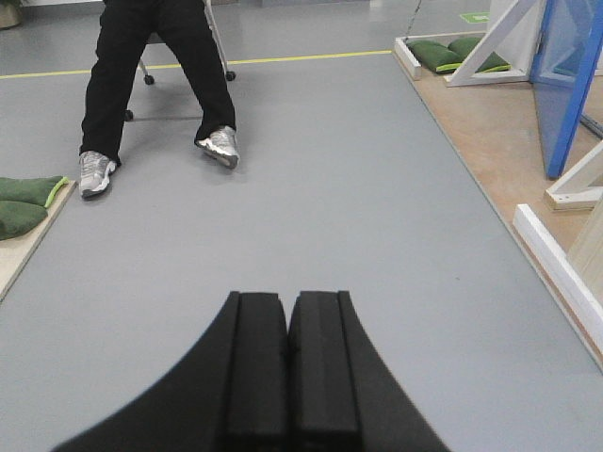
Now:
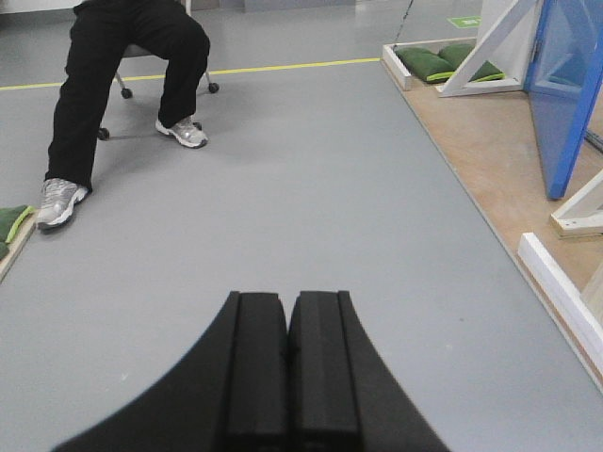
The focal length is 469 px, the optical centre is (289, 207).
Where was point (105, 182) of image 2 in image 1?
[132, 158]
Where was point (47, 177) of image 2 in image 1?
[82, 150]
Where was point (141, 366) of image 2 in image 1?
[168, 311]
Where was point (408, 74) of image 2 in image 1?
[418, 65]
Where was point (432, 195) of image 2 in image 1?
[436, 173]
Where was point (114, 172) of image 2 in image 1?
[139, 150]
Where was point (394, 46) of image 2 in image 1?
[405, 39]
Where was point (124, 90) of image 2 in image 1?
[147, 77]
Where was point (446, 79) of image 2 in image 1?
[454, 70]
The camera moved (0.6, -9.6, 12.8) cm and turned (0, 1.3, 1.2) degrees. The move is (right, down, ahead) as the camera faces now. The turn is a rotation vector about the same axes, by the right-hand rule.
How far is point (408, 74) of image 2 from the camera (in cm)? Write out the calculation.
In image 1: (418, 65)
Lens distortion: small
With the camera's turn undone = (418, 65) rotated by (0, -1.3, -1.2) degrees = (404, 63)
Shift in y = 63 - 74 = -11 px
Pixels from centre = 63 - 207 = -144 px
Depth = (focal length · move down - pixels from centre · move ahead) / shift = (469 · (-9.6) - (-144) · 12.8) / (-11) = (-4502.4 - (-1843.2)) / (-11) = -2659.2 / (-11) = 241.7 cm
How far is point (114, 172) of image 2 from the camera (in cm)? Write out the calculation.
In image 1: (139, 150)
Lens distortion: small
With the camera's turn undone = (139, 150) rotated by (0, -1.3, -1.2) degrees = (126, 153)
Shift in y = 153 - 172 = -19 px
Pixels from centre = 153 - 207 = -54 px
Depth = (focal length · move down - pixels from centre · move ahead) / shift = (469 · (-9.6) - (-54) · 12.8) / (-19) = (-4502.4 - (-691.2)) / (-19) = -3811.2 / (-19) = 200.6 cm
